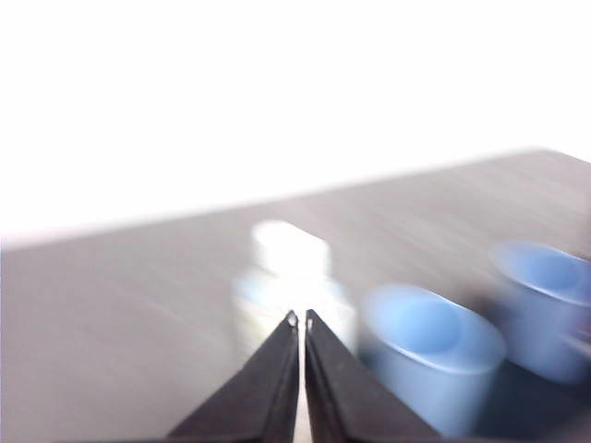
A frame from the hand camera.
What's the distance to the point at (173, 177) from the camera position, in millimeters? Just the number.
712
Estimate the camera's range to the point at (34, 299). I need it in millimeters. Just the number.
499
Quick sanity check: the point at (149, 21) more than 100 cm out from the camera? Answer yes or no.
No
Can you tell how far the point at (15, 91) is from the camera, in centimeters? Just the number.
55.9
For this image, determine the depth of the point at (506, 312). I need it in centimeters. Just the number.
42.9
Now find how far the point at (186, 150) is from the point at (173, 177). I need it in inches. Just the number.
2.0
